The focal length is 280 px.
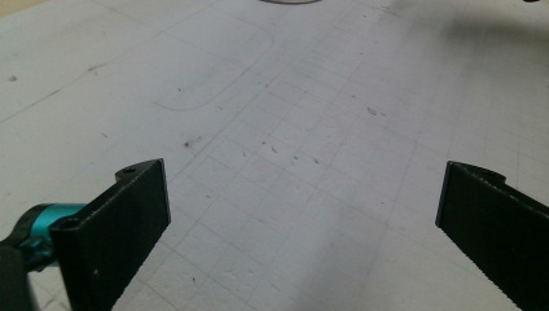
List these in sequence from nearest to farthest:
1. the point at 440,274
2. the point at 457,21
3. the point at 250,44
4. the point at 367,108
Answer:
1. the point at 440,274
2. the point at 367,108
3. the point at 250,44
4. the point at 457,21

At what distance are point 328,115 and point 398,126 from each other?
5.6 cm

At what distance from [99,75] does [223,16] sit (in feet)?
0.493

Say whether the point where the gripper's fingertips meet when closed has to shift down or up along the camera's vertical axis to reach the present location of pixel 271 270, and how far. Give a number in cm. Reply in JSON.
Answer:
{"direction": "down", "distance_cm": 5.3}

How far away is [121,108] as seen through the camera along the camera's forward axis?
206 mm

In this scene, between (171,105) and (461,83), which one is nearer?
(171,105)

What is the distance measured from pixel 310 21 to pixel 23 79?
27.7cm

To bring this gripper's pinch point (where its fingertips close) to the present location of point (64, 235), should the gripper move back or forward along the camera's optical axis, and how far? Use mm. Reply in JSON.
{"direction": "back", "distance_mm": 58}

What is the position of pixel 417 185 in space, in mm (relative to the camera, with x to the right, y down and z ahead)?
(97, 21, 187)

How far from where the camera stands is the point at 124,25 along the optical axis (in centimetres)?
27.9

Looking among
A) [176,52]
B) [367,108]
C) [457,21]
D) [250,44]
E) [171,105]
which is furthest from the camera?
[457,21]

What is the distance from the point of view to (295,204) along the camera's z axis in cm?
16.9

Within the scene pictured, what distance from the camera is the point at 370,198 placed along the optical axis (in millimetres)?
177

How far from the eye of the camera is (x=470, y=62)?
29.5cm

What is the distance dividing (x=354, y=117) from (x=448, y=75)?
13.1cm

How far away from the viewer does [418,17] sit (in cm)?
35.3

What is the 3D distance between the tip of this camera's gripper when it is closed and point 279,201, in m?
0.061

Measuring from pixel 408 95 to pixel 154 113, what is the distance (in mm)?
215

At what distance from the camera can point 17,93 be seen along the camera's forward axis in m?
0.206

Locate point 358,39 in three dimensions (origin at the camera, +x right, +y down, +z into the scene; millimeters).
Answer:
(93, -127, 307)

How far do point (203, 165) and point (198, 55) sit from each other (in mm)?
128

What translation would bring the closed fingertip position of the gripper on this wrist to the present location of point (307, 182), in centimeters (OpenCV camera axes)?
(1.1, 1.1, 6.8)

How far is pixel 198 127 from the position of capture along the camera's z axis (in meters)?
0.201

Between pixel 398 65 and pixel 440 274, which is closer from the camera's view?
pixel 440 274

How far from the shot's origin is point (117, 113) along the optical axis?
0.664 feet

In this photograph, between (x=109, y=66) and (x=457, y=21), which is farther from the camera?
(x=457, y=21)

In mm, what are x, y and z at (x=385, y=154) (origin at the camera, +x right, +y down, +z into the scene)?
(81, 0, 202)
